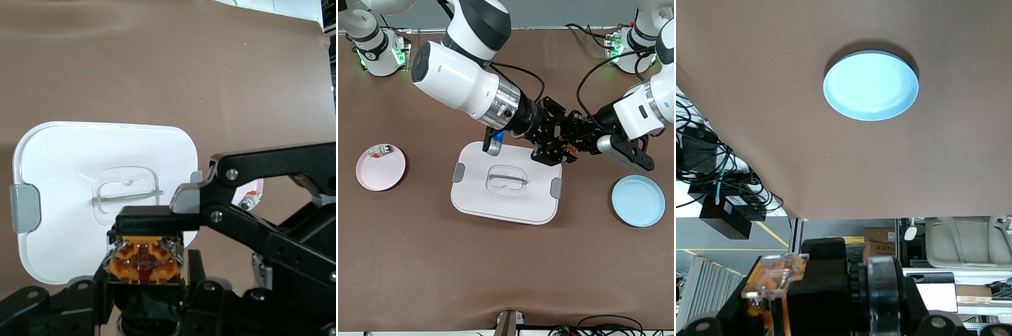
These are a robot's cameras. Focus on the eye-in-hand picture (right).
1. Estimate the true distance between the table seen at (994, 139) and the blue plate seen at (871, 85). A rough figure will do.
around 35 cm
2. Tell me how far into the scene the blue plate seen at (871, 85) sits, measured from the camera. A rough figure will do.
around 63 cm
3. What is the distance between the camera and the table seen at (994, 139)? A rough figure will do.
around 76 cm
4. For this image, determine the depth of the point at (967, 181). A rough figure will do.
around 95 cm
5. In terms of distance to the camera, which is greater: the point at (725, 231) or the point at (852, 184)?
the point at (725, 231)
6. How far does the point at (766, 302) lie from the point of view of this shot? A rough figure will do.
around 12 cm
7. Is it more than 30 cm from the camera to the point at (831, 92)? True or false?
true
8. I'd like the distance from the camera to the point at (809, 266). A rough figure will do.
around 13 cm
